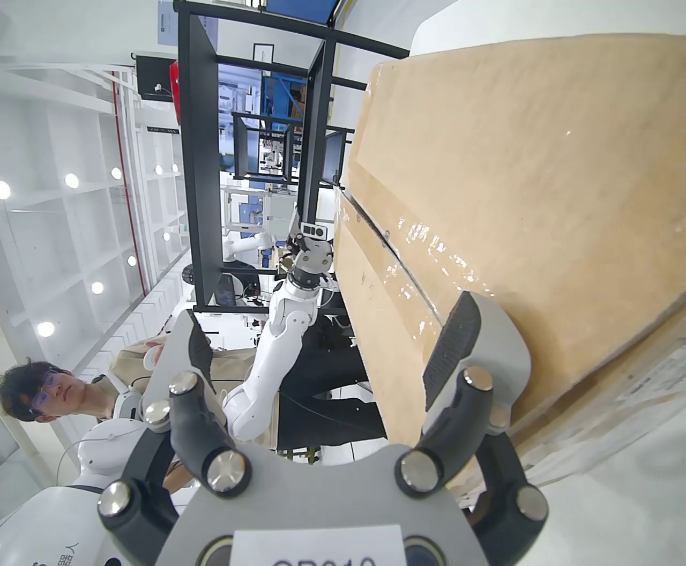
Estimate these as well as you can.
Tell me how far into the scene the point at [419, 214] sits, measured from the camera. Answer in cm. approx. 14.9 cm
Could you figure out which of the point at [500, 228] and the point at [579, 534] is farther away? the point at [579, 534]
Given the point at [438, 210] and the point at [185, 403], return the one farther from the camera. the point at [438, 210]
what is distance of the point at [412, 62] to the camera
Answer in cm. approx. 17.9 cm
Kindly provide the distance between the point at [579, 534] and the point at [500, 228]. Answer in cm. approx. 29.6 cm
dist the point at [438, 210] to the point at [412, 62] (cm)? approx. 13.0 cm
